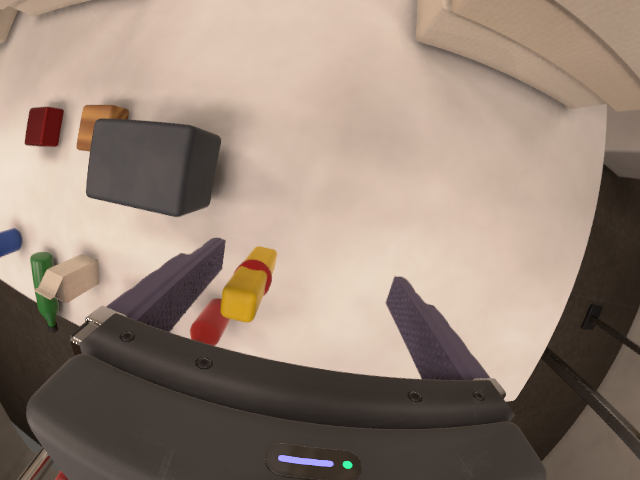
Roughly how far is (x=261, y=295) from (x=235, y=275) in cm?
2.8

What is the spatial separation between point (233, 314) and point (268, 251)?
4.48 inches

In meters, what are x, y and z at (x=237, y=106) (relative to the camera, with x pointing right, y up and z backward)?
(-0.141, 0.229, -0.431)

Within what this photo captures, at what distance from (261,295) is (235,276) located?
2.8 centimetres

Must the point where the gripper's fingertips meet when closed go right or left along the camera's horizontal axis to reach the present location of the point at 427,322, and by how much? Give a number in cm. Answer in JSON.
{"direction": "right", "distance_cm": 6.7}

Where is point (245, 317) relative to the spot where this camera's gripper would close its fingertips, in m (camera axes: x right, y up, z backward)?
(-0.047, -0.034, 0.004)

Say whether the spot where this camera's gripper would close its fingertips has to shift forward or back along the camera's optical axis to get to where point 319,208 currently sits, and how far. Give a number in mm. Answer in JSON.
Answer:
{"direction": "forward", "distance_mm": 268}

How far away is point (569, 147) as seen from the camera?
1.471 feet

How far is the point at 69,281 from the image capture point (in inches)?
15.56

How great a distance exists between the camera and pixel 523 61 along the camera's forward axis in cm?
33.2

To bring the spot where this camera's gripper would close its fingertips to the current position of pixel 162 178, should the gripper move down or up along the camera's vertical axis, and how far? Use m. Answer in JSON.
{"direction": "up", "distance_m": 0.102}

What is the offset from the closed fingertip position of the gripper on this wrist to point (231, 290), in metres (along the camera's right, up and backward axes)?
(-0.057, -0.013, 0.008)

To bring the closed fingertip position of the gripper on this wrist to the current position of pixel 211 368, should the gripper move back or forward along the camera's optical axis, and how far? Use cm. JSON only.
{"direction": "back", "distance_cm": 14.4}

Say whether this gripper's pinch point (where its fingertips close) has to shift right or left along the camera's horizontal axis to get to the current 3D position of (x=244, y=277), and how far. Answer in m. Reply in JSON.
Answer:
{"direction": "left", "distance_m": 0.053}

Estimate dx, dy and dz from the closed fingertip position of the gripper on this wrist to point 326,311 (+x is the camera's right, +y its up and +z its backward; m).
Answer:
(0.021, -0.110, -0.313)

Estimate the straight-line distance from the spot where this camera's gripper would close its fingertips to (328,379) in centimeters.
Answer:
13.7

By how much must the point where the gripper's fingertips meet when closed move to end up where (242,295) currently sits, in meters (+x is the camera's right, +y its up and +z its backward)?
(-0.048, -0.016, 0.008)

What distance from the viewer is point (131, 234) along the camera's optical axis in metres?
0.478

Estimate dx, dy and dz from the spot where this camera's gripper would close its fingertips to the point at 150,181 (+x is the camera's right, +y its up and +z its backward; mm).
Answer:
(-209, 100, -105)

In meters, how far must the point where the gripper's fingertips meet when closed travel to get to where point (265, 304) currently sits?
0.336
